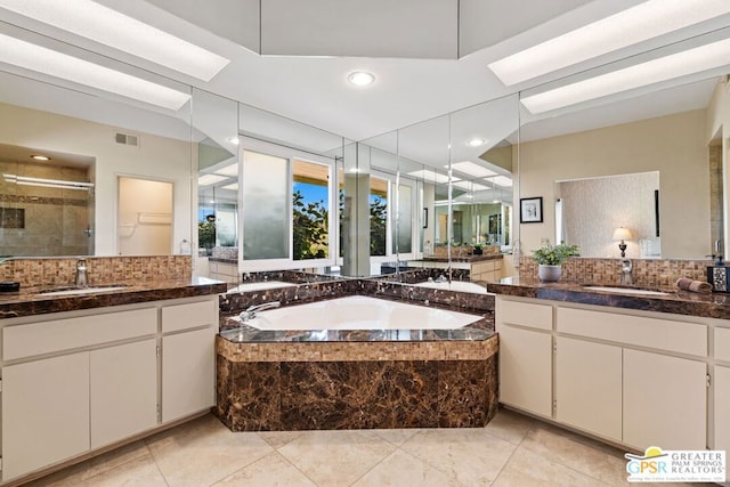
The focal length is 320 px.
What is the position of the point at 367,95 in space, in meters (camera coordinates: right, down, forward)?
(0.02, -1.13, 2.44)

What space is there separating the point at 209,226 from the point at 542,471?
2.69 meters

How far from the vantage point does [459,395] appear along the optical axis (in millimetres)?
1951

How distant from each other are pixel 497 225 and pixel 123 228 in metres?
2.82

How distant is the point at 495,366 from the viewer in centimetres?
211

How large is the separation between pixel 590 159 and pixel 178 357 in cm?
305

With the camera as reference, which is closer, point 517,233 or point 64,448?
point 64,448

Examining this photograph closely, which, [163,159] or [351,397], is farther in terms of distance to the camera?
[163,159]

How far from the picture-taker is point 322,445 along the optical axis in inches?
71.8

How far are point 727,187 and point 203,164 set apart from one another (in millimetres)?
3451

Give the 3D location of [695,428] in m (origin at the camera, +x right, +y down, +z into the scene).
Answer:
(1.60, 0.89, 1.54)

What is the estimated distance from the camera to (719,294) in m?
1.64

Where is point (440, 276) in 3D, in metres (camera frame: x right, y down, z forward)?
(0.69, 0.30, 2.91)

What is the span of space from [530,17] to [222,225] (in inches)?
97.2

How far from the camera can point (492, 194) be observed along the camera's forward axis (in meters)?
2.69

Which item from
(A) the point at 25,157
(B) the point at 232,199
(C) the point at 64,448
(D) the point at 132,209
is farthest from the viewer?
(B) the point at 232,199

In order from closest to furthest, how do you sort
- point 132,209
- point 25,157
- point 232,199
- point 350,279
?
point 25,157 → point 132,209 → point 232,199 → point 350,279

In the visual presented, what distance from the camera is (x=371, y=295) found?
327cm

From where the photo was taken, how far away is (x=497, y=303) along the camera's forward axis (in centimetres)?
216

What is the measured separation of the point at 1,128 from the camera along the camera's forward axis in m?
1.83

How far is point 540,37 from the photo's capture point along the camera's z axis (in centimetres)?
173

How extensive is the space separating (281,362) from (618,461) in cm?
193

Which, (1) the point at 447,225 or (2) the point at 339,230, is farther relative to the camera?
(2) the point at 339,230
